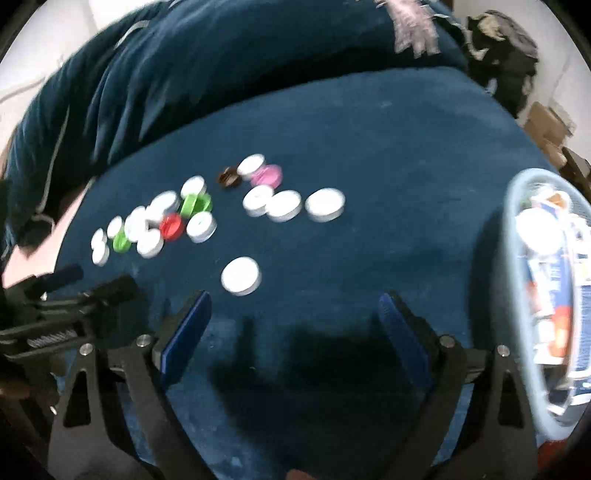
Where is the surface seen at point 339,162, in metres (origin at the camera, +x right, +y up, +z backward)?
(0.054, 0.084, -0.247)

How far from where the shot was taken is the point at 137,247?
0.694 feet

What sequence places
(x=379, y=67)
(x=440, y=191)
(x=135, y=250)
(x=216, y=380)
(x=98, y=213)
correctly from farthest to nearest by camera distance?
(x=379, y=67)
(x=98, y=213)
(x=135, y=250)
(x=440, y=191)
(x=216, y=380)

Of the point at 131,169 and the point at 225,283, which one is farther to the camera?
the point at 131,169

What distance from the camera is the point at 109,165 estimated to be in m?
0.373

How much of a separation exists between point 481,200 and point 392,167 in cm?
11.4

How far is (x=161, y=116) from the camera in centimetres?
34.0

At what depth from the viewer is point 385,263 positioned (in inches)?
6.83

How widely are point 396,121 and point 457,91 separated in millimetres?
280

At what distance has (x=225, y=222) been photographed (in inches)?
8.84

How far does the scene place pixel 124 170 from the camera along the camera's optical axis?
0.350 metres

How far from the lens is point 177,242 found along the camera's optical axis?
0.221 meters

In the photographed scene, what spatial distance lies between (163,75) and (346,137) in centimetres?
34.2

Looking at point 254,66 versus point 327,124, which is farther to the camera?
point 254,66

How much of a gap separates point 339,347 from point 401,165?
0.671 ft

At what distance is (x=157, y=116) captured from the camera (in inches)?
13.23

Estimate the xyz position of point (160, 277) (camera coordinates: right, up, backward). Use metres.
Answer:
(-0.134, -0.043, -0.200)

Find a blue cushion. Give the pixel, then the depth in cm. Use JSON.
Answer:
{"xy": [222, 55], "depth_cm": 29.5}

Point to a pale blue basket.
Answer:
[517,295]
